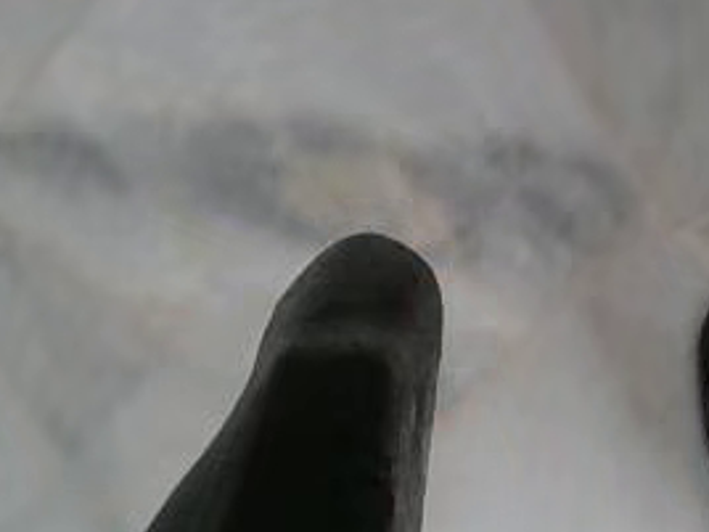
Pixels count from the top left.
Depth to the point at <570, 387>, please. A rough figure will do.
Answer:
0.62 m
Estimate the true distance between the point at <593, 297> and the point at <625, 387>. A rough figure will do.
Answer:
0.06 m
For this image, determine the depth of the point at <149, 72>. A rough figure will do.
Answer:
0.64 m
